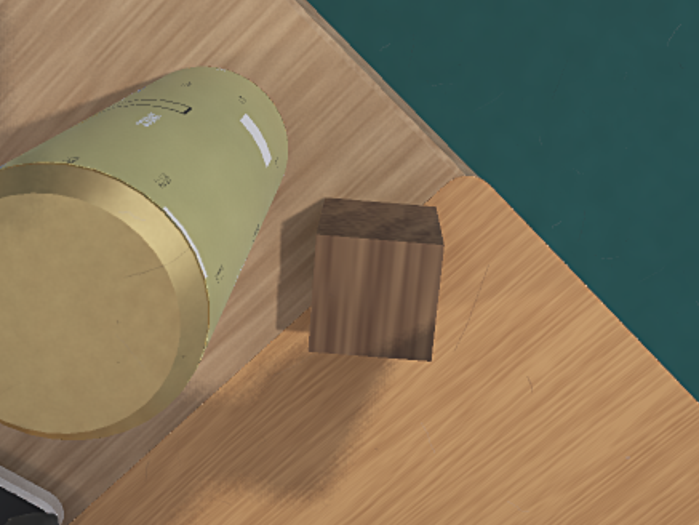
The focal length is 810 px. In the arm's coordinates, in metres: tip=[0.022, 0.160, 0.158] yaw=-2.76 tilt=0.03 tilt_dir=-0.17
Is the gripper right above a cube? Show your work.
Cube: pixel (376, 279)
Spot straight below the gripper: (409, 176)
Gap right in the image: about -0.011 m
Gap up in the image: about -0.020 m
Image right, in the arm's axes = (cos(yaw), sin(yaw)) = (cos(-2.76), sin(-2.76)) = (-0.928, -0.372)
Image up, in the arm's axes = (-sin(yaw), cos(yaw)) = (0.372, -0.928)
Move = gap right * image right + gap up * image up = -0.011 * (-0.928, -0.372) + (-0.020) * (0.372, -0.928) = (0.003, 0.023) m
Target = tip + move = (0.022, 0.160) + (0.003, 0.023) = (0.025, 0.183) m
Distance to move = sqrt(0.003^2 + 0.023^2) = 0.023 m
Lined up (within 0.02 m)? 0.023 >= 0.02, so no
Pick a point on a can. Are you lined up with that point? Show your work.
Can: pixel (99, 256)
Spot straight below the gripper: (409, 176)
Gap right in the image: about -0.056 m
Gap up in the image: about 0.024 m (as if seen from straight overhead; perspective puts the point's pixel below the landing spot)
Image right, in the arm's axes = (cos(yaw), sin(yaw)) = (cos(-2.76), sin(-2.76)) = (-0.928, -0.372)
Image up, in the arm's axes = (-sin(yaw), cos(yaw)) = (0.372, -0.928)
Move = gap right * image right + gap up * image up = -0.056 * (-0.928, -0.372) + 0.024 * (0.372, -0.928) = (0.061, -0.001) m
Target = tip + move = (0.022, 0.160) + (0.061, -0.001) = (0.083, 0.159) m
Distance to move = sqrt(0.061^2 + (-0.001)^2) = 0.061 m
Lined up (within 0.02 m)? 0.061 >= 0.02, so no
